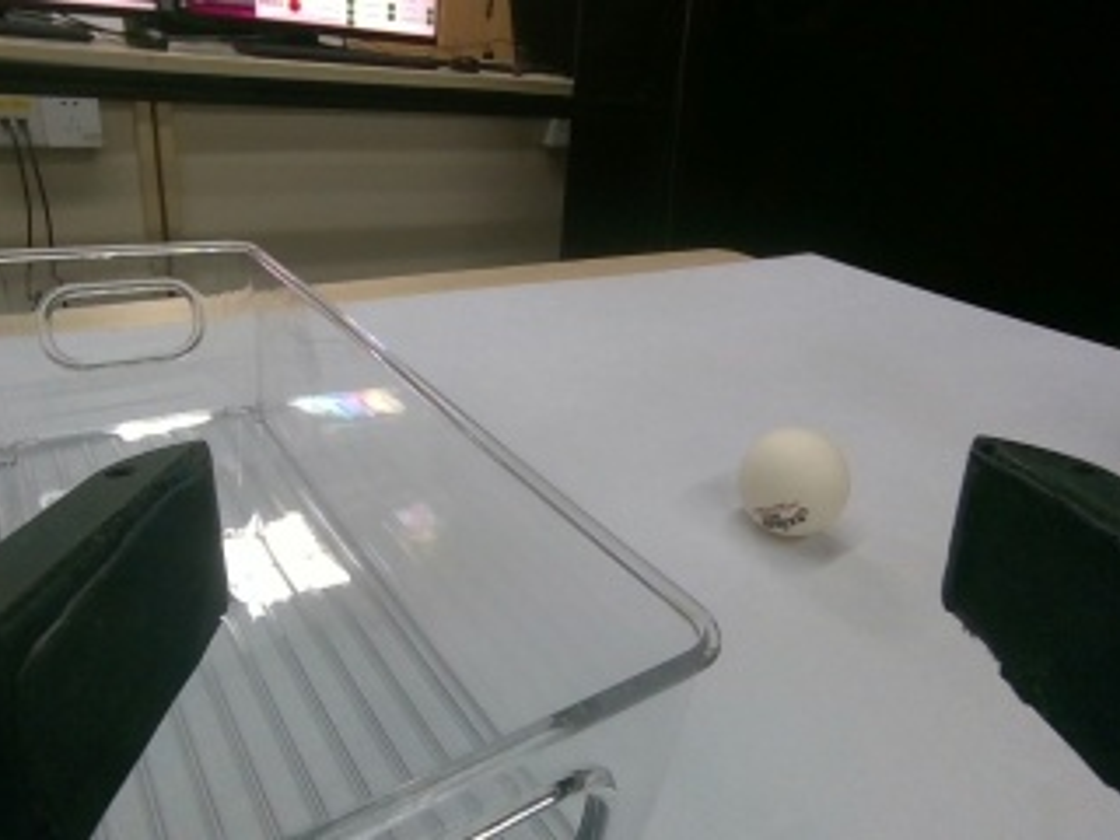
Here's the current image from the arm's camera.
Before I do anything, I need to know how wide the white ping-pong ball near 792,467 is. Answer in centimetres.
3.7cm
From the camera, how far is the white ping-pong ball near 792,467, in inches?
10.5in
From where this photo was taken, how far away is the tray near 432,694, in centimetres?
20.1cm
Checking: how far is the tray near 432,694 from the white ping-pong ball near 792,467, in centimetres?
14.8cm
